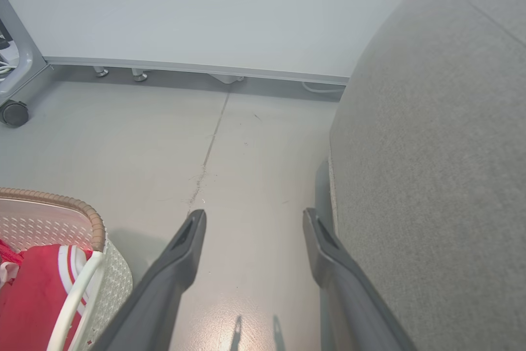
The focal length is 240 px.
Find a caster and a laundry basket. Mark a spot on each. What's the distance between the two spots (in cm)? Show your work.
Caster: pixel (11, 113), depth ≈ 52.9 cm
Laundry basket: pixel (33, 218), depth ≈ 29.1 cm
Gap in the image plane ≈ 33.5 cm
Depth gap = 52.9 - 29.1 = 23.8 cm
Distance = sqrt(gap in the image plane^2 + depth gap^2) = sqrt(33.5^2 + 23.8^2) = 41.1 cm
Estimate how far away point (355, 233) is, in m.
0.24
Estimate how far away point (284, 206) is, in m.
0.45
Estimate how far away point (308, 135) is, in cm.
57.1
